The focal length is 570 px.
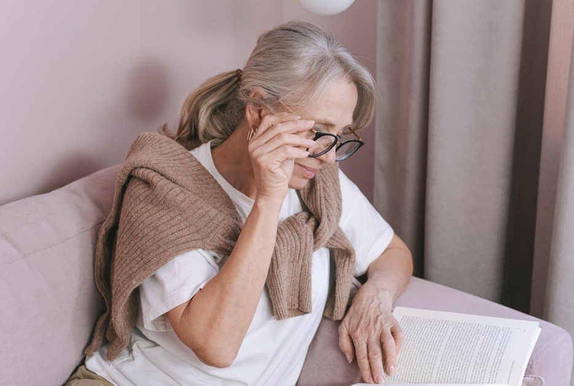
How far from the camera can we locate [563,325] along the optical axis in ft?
5.10

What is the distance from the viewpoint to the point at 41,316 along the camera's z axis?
1.15 m

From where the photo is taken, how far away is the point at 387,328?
4.28ft

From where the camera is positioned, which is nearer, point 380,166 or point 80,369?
point 80,369

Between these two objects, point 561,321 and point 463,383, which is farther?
point 561,321

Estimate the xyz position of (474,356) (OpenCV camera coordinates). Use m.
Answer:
(0.40, 0.35, 1.21)

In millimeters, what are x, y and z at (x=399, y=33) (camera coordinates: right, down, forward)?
(384, -542, 1954)

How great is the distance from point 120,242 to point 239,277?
273 millimetres

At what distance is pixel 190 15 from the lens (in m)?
1.85

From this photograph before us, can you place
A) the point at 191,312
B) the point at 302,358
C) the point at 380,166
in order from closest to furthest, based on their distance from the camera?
the point at 191,312, the point at 302,358, the point at 380,166

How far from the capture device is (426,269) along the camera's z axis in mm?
1978

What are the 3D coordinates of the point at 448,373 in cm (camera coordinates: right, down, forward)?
(33, 37, 118)

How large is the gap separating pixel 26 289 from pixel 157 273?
0.84 feet

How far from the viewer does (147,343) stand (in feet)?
4.33

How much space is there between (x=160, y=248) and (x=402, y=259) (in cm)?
73

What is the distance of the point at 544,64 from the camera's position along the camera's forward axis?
1.72m

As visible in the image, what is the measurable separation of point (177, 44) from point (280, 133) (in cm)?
83

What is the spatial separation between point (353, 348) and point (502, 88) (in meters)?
0.89

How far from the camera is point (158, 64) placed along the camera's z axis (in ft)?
5.82

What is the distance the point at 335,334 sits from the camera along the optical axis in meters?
1.43

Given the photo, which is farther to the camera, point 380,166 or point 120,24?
point 380,166

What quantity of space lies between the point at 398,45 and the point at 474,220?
649mm

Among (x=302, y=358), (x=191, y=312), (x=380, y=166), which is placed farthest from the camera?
(x=380, y=166)
